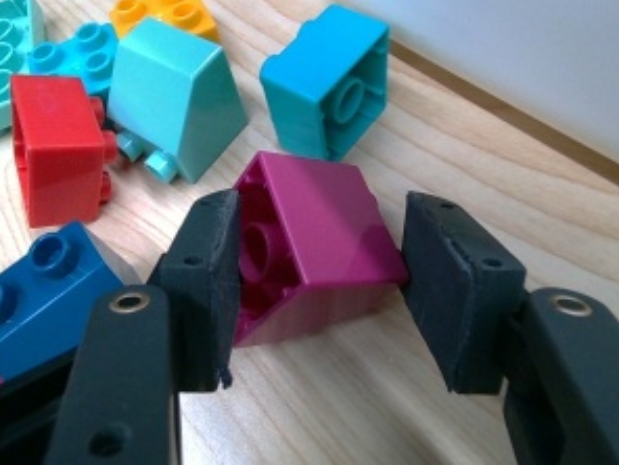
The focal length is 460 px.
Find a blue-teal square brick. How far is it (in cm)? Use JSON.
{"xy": [325, 78], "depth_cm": 11.2}
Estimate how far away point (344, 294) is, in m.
0.086
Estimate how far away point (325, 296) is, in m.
0.084
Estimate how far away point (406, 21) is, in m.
0.132
